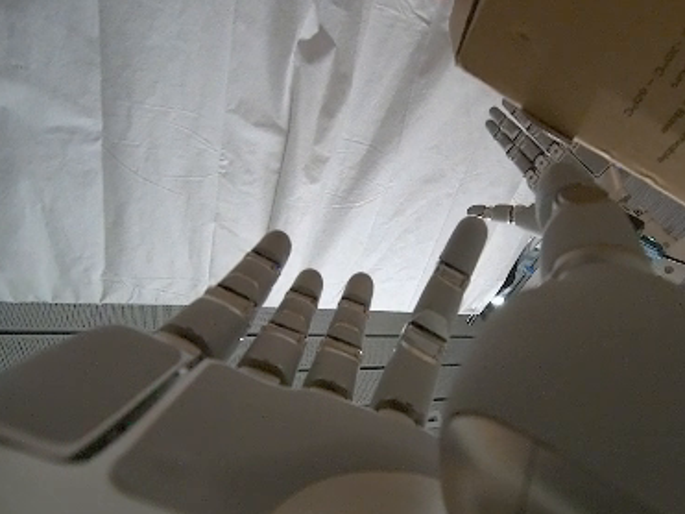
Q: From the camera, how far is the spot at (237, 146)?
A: 860 mm
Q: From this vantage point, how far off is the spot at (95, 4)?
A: 668 mm
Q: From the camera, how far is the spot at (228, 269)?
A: 1029 mm
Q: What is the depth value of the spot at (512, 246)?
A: 1258 mm
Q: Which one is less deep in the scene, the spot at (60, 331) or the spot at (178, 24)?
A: the spot at (178, 24)
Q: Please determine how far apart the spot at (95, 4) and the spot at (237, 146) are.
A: 280 mm
